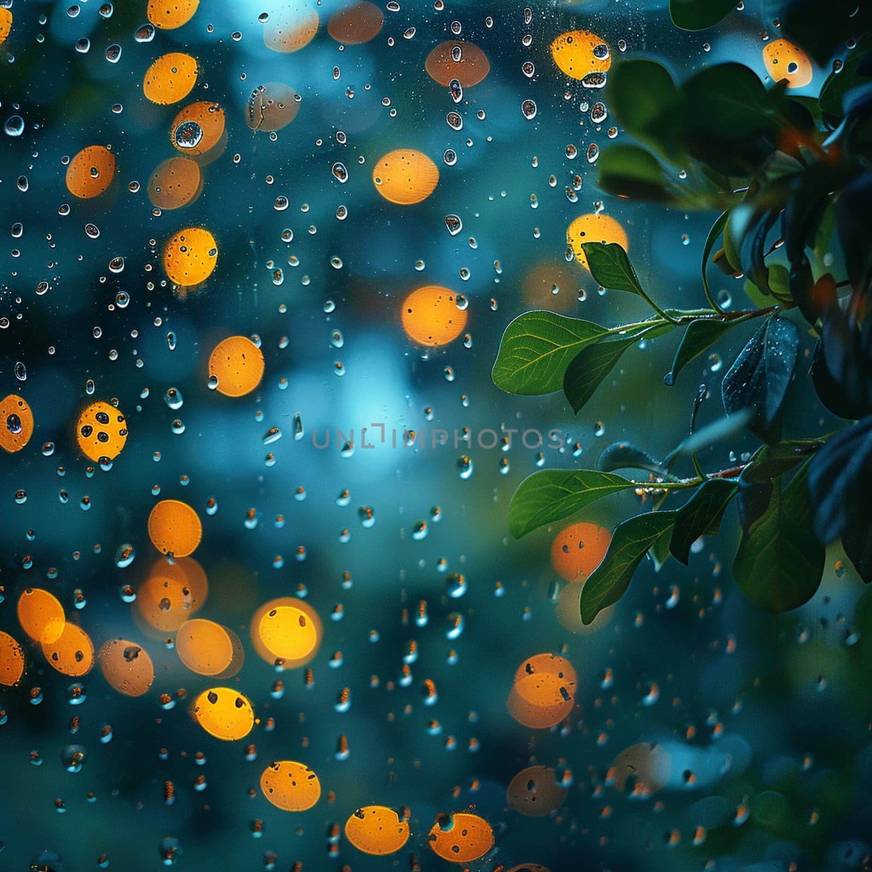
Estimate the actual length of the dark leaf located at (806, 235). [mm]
39
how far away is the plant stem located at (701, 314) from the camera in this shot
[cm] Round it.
35
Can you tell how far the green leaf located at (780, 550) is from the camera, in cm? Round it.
31
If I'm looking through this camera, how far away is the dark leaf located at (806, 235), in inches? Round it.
11
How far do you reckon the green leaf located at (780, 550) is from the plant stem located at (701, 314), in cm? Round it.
9
